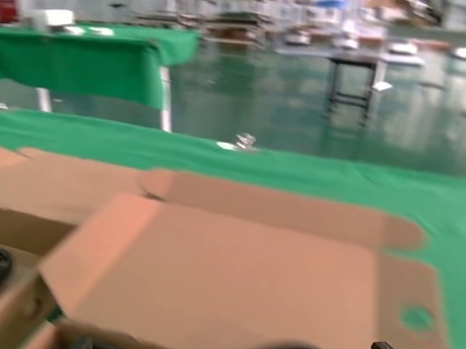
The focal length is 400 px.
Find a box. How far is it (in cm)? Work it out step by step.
Pixel: (202, 270)
Opposite edges: (46, 281), (439, 303)
Span in pixels = sqrt((439 - 46)**2 + (303 - 281)**2) = 394 px
Real span ~ 31.8 cm
Depth = focal length * real span / span in pixels = 400 * 31.8 / 394 = 32.3 cm
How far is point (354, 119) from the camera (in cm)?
303.2
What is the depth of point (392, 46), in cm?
443.5
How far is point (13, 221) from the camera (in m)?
0.452
